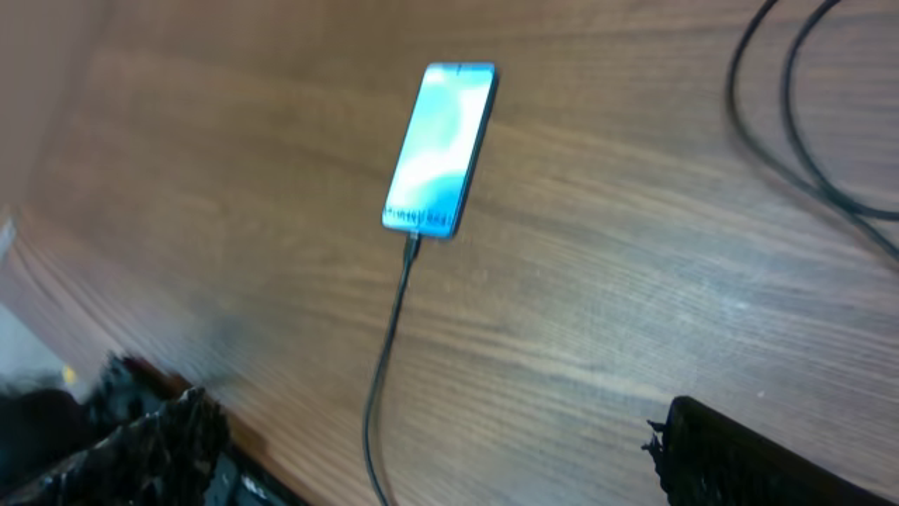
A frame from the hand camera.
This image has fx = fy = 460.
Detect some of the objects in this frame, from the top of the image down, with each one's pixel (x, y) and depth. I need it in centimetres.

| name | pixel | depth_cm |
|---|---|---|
| thick black cable | [788, 111] | 29.9 |
| black charging cable | [823, 191] | 28.1 |
| smartphone | [427, 194] | 39.7 |
| thick black cable | [412, 246] | 39.7 |

